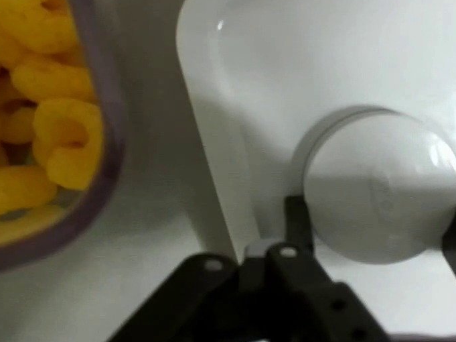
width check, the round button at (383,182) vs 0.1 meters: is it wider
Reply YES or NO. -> NO.
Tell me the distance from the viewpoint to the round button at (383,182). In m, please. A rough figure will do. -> 0.16 meters or so.
